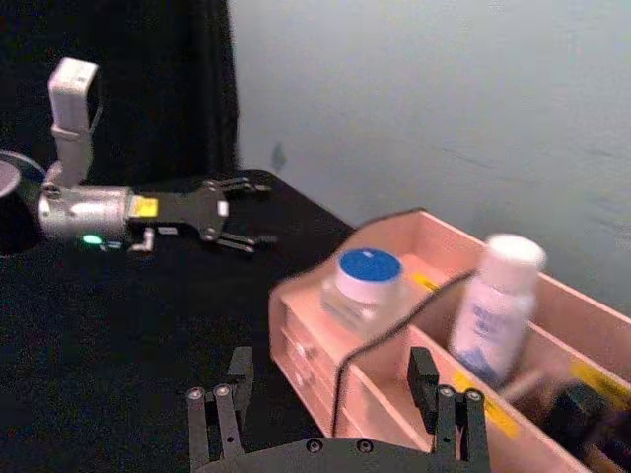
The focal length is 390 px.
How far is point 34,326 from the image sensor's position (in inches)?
17.15

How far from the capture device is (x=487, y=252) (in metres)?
0.251

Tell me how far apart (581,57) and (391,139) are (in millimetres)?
255

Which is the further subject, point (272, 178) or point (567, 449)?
point (272, 178)

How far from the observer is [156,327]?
443 millimetres

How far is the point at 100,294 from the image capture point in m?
0.492

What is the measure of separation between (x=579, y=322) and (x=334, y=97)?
19.48 inches

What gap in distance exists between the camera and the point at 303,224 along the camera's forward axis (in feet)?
2.264

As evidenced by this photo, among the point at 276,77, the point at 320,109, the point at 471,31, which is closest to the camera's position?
the point at 471,31

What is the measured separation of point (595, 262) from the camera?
0.372m

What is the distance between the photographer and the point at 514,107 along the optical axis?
0.404 meters

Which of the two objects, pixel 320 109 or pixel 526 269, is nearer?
pixel 526 269

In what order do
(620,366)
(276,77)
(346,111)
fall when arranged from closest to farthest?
(620,366), (346,111), (276,77)

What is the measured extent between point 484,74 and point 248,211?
0.455m

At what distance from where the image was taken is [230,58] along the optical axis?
94.1cm

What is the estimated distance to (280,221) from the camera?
698mm

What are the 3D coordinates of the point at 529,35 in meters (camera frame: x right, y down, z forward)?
(0.211, -0.195, 0.374)

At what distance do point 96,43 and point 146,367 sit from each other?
710 millimetres

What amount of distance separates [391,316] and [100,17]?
2.750ft

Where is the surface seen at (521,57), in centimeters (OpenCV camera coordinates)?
(20.9, -18.0, 38.6)

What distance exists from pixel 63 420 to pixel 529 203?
49.8cm

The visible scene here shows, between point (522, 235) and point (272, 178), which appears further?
point (272, 178)

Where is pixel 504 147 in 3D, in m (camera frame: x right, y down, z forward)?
(0.210, -0.098, 0.424)
